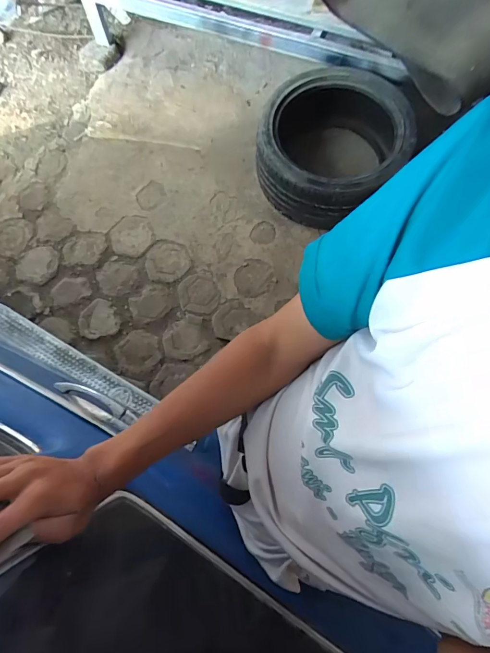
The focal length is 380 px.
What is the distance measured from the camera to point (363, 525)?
0.987 feet

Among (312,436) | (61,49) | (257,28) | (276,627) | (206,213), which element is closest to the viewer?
(312,436)

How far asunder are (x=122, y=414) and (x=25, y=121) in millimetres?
1919

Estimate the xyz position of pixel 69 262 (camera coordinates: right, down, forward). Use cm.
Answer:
(-75.6, -27.4, 163.3)

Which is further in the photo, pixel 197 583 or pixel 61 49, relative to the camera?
pixel 61 49

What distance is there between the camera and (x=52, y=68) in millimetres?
1999

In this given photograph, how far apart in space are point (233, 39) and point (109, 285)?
3.772 feet

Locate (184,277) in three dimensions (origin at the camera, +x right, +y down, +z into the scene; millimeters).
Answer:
(-247, -200, 1554)

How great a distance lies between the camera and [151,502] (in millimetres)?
501

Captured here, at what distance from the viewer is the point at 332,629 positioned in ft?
1.497

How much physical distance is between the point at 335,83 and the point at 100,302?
49.29 inches

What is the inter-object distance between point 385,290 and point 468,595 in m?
0.209

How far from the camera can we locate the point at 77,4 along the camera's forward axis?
6.128 ft

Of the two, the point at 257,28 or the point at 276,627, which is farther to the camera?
the point at 257,28

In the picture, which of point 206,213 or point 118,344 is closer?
point 118,344

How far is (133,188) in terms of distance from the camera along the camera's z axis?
174.6cm

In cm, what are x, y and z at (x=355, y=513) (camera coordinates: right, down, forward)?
(8.9, 15.1, 30.7)

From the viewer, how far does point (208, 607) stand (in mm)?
487

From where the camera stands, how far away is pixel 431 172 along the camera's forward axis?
0.776ft

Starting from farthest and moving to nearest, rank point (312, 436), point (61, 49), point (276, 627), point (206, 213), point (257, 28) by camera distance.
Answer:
1. point (61, 49)
2. point (206, 213)
3. point (257, 28)
4. point (276, 627)
5. point (312, 436)

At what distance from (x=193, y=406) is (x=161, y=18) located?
6.817ft

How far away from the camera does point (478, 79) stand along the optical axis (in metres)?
1.185

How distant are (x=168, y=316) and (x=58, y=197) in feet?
2.449
